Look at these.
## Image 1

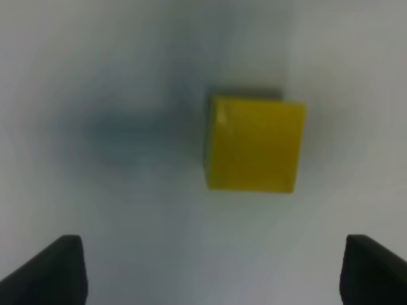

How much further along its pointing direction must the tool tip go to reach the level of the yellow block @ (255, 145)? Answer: Approx. 2.2 inches.
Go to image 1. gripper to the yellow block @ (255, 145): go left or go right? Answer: That's right.
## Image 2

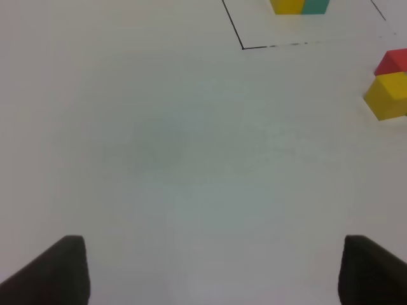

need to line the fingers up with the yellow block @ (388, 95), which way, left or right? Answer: For the yellow block @ (388, 95), it's right.
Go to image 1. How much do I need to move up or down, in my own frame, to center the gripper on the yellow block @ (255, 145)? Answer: Target offset 0.5 inches up.
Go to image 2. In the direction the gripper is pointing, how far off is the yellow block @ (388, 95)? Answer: Estimated 12.8 inches.
